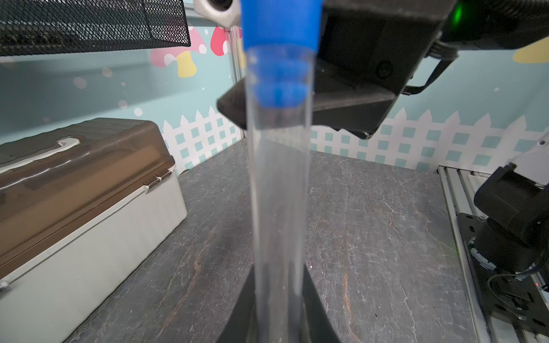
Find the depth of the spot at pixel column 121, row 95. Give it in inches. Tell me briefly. The estimated depth of the spot at pixel column 121, row 95 from the camera is 19.2in.
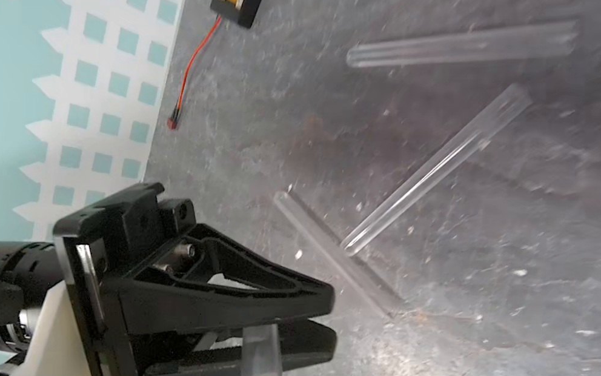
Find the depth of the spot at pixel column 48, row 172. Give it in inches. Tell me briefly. The estimated depth of the spot at pixel column 48, row 172 from the camera is 23.1in.
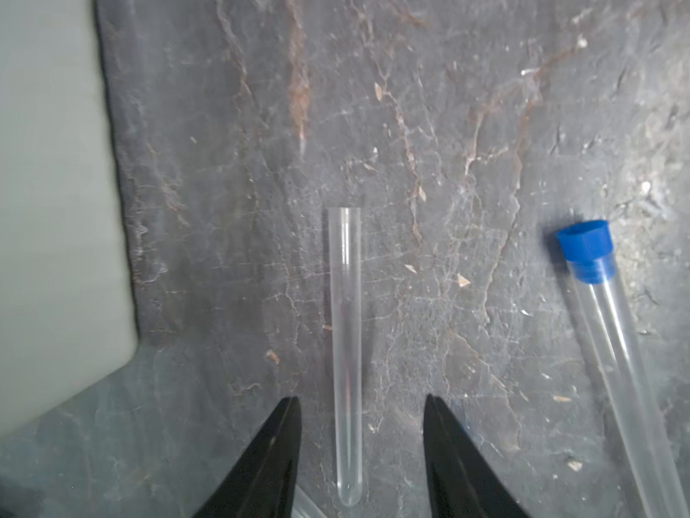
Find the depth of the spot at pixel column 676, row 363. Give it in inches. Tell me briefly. The estimated depth of the spot at pixel column 676, row 363 from the camera is 4.4in.
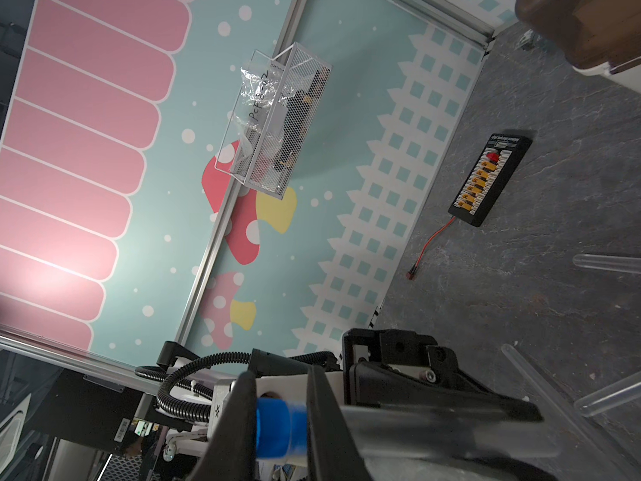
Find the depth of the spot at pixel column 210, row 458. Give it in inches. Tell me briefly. The estimated depth of the spot at pixel column 210, row 458 from the camera is 2.4in.
